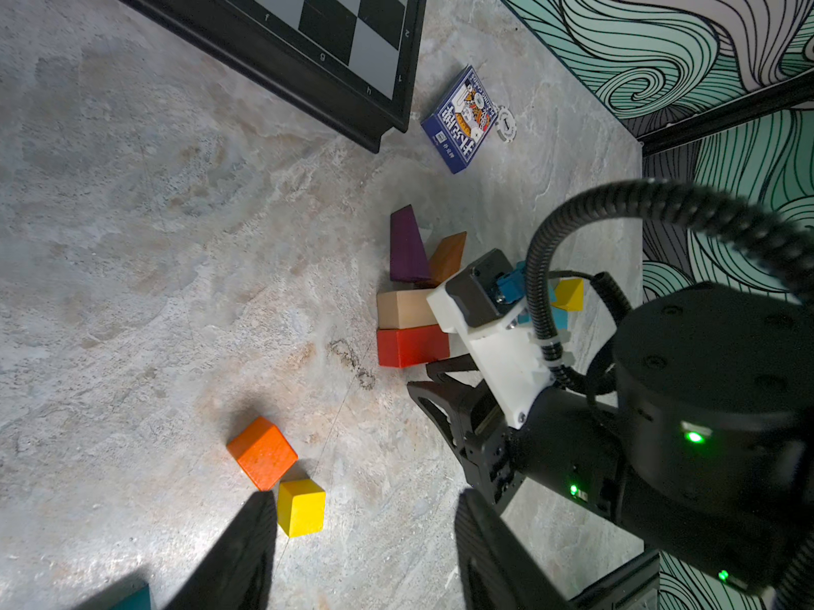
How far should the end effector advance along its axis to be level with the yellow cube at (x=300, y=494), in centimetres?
9.1 cm
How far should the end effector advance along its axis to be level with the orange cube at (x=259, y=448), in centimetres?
8.9 cm
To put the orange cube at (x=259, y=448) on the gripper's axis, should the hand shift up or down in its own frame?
down
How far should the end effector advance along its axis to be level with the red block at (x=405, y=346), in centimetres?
18.1 cm
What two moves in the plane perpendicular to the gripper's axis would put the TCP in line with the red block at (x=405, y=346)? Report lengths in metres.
0.035 m to the right, then 0.067 m down
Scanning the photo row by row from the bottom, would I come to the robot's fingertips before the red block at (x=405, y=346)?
yes
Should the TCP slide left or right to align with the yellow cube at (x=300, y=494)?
left
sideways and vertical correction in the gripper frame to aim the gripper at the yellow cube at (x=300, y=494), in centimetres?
4.2 cm to the left, then 11.8 cm down
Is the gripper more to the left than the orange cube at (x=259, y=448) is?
no
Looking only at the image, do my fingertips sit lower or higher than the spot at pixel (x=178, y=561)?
higher
